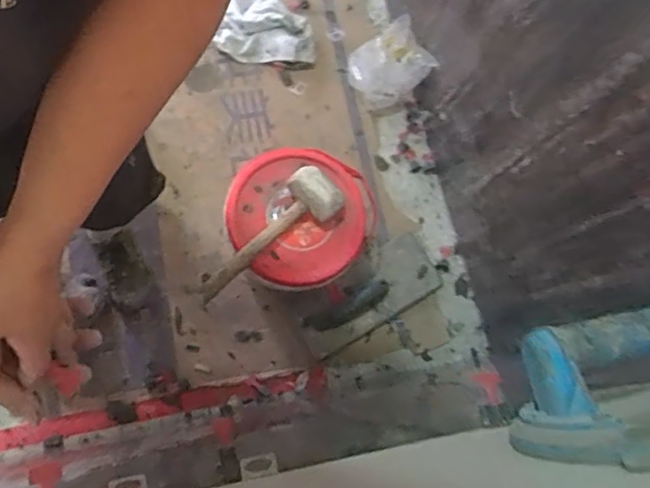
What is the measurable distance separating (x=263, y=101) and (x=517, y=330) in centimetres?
74.0

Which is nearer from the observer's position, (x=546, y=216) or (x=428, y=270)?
(x=546, y=216)

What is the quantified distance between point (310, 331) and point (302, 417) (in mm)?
175

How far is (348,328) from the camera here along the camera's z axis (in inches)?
50.58

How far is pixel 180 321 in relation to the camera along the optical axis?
1235mm

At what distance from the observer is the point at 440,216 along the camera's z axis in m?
1.361

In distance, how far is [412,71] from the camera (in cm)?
129.5

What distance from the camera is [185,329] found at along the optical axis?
4.047ft

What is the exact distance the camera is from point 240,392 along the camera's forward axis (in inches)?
48.11

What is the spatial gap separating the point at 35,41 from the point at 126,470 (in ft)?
3.383

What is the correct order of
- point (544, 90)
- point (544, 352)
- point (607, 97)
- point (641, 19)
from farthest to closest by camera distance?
1. point (544, 90)
2. point (607, 97)
3. point (641, 19)
4. point (544, 352)

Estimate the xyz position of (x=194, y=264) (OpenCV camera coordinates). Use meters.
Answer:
(-0.297, 0.045, 1.284)

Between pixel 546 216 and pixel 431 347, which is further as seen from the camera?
pixel 431 347

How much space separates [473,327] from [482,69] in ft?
1.750

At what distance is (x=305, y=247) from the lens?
41.98 inches

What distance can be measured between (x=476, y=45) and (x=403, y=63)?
211mm

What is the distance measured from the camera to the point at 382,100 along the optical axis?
132.8 centimetres

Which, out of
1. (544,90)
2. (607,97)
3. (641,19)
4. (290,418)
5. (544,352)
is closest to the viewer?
(544,352)

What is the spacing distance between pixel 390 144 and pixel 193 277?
1.822ft

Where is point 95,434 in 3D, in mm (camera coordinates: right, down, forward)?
(-470, 388, 1158)

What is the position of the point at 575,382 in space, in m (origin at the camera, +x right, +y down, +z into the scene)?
(0.165, 0.092, 0.437)

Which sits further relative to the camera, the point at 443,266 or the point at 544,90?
the point at 443,266

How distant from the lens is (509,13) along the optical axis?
39.23 inches
